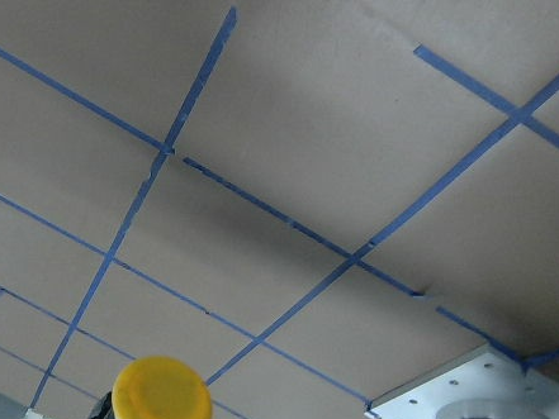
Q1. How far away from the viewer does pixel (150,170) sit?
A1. Roughly 65.0 cm.

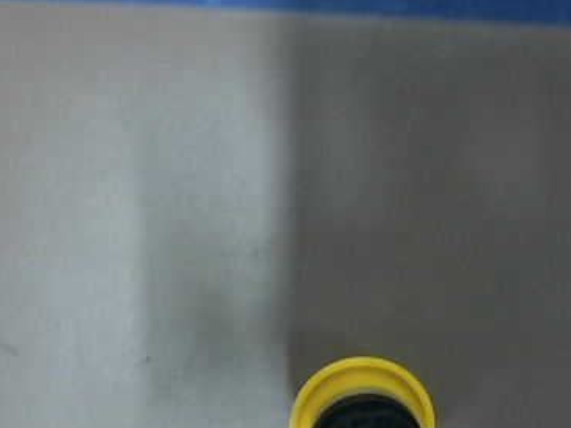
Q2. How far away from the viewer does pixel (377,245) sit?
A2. Roughly 20.1 cm.

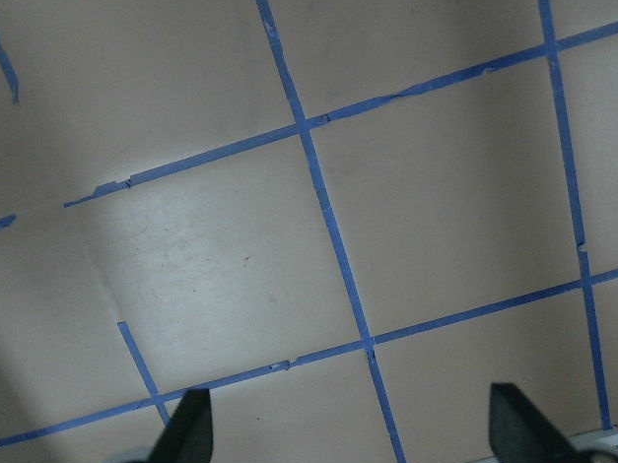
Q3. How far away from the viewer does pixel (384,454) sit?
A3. Roughly 54.3 cm.

